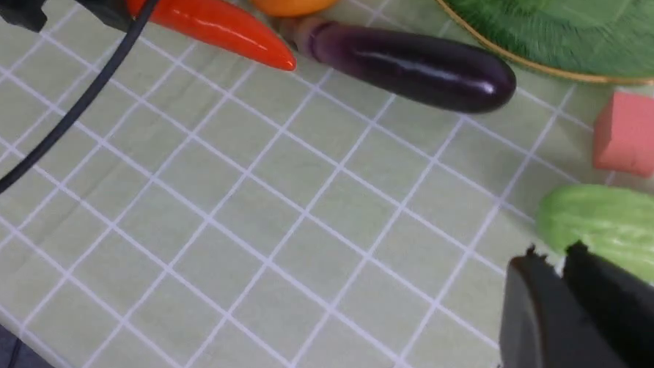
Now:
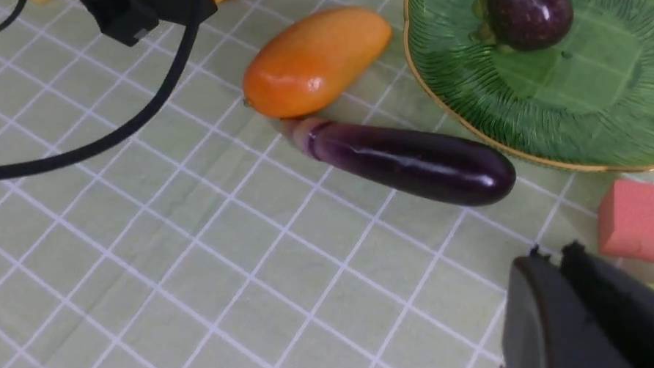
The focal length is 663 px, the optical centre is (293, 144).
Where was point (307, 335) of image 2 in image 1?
[301, 230]
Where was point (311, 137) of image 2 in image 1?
[312, 37]
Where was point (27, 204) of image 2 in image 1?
[21, 91]
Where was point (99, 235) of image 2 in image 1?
[95, 125]
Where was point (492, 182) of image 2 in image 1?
[492, 90]
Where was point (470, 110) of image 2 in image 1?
[474, 18]
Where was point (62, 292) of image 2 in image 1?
[57, 177]
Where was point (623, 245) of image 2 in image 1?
[617, 158]
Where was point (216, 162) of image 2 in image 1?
[214, 59]
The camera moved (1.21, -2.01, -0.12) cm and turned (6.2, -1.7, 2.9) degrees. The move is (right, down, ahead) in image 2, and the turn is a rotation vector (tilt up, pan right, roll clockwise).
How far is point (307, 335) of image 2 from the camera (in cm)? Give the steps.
Same point in image 1: (301, 230)
Lens distortion: small
With the camera's turn undone = (301, 230) rotated by (-6.2, 1.7, -2.9) degrees = (327, 303)
Disparity in y = 303 - 335 = -32 px
Pixels from centre = 303 - 144 = 159 px
Depth = (focal length * move down - pixels from centre * move ahead) / disparity = (663 * (-2.01) - 159 * (-0.12)) / (-32) = (-1332.63 - (-19.08)) / (-32) = -1313.55 / (-32) = 41.0 cm
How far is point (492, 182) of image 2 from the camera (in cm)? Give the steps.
Same point in image 1: (492, 90)
Lens distortion: small
With the camera's turn undone = (492, 90) rotated by (-6.2, 1.7, -2.9) degrees = (512, 151)
Disparity in y = 151 - 182 = -31 px
Pixels from centre = 151 - 144 = 7 px
Depth = (focal length * move down - pixels from centre * move ahead) / disparity = (663 * (-2.01) - 7 * (-0.12)) / (-31) = (-1332.63 - (-0.84)) / (-31) = -1331.79 / (-31) = 43.0 cm
